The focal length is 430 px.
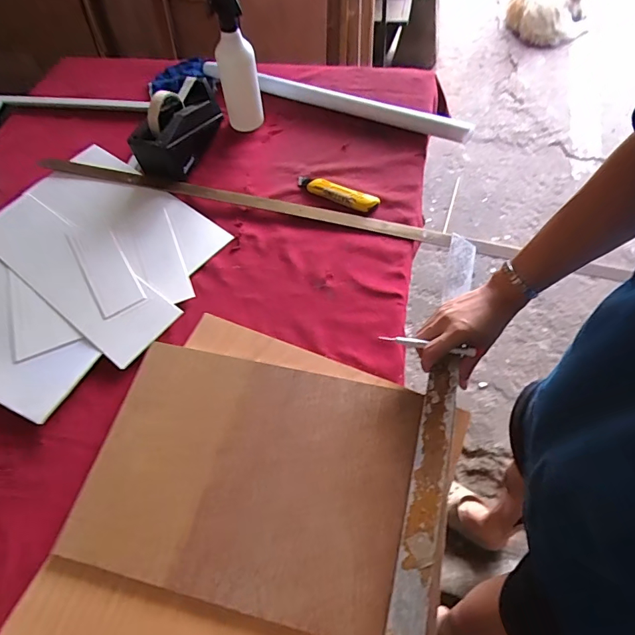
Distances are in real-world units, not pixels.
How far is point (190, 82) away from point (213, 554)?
800 millimetres

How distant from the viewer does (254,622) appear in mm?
453

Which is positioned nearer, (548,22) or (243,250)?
(243,250)

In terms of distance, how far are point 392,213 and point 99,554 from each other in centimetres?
62.7

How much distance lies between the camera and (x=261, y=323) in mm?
634

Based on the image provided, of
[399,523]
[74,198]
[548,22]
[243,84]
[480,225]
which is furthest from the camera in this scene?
[548,22]

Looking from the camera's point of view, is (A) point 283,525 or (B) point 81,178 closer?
(A) point 283,525

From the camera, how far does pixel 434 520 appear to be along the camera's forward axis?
476mm

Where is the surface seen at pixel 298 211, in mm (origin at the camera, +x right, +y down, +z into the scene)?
(-32, -181, 735)

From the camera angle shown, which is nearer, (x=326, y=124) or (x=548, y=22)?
(x=326, y=124)

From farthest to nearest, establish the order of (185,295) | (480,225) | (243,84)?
(480,225) → (243,84) → (185,295)

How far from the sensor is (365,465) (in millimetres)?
516

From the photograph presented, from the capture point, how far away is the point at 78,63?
100.7 cm

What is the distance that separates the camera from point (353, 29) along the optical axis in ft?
5.725

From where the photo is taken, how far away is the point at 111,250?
724 mm

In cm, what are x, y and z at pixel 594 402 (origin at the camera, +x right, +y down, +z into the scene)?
(23.2, 7.1, 36.1)

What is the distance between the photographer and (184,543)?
1.612 feet

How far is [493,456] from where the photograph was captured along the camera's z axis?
1.252 meters

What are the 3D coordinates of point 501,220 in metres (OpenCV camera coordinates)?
(0.720, -0.379, 1.684)

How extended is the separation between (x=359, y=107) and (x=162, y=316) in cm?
55.1

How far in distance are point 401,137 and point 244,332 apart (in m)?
0.492

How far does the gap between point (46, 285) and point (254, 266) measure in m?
0.333

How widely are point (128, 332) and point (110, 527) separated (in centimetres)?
26.3
